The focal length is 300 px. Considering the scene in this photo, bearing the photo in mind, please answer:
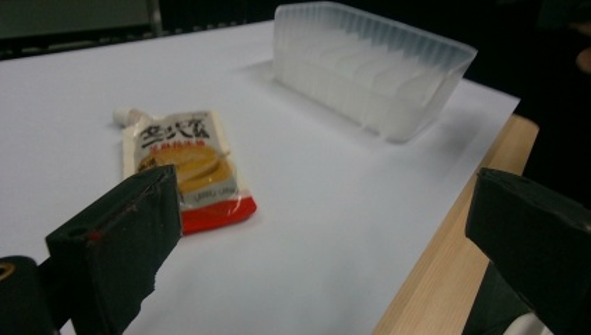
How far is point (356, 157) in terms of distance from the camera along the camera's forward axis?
32.2 centimetres

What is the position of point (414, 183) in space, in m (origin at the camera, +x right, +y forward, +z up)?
(0.119, 0.301, -0.016)

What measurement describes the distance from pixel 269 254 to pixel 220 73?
30.6 cm

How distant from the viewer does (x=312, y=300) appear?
0.194m

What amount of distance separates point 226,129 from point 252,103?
66mm

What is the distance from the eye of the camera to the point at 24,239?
19.7 cm

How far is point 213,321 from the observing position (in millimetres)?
175

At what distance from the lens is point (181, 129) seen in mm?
281

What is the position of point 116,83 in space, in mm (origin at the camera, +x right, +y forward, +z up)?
(-220, 369, 104)

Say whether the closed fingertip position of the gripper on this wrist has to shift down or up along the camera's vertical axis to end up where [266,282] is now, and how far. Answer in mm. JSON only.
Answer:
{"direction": "down", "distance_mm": 68}

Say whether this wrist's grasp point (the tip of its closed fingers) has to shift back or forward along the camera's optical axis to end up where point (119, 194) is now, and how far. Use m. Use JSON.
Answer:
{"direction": "back", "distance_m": 0.045}

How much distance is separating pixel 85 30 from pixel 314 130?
1690 mm

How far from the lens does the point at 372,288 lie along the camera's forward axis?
20.6cm

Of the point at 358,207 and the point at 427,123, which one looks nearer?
the point at 358,207

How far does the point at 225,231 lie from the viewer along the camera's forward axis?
8.87 inches

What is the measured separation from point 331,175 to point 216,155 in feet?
0.356

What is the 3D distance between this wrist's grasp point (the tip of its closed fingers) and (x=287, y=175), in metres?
0.171

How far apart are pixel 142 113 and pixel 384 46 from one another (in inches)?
13.24

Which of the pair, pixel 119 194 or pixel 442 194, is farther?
pixel 442 194

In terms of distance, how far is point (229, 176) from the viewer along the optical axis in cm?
25.3

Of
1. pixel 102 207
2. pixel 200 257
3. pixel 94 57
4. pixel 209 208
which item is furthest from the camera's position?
pixel 94 57

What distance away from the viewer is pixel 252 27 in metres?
0.618

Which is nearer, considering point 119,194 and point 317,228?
point 119,194

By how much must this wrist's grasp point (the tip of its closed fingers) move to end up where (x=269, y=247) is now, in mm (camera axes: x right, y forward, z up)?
(-28, 106, -50)

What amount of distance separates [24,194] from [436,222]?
329 mm

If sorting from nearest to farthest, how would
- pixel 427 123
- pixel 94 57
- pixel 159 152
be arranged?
1. pixel 159 152
2. pixel 427 123
3. pixel 94 57

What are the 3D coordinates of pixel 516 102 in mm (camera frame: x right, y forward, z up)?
(370, 503, 109)
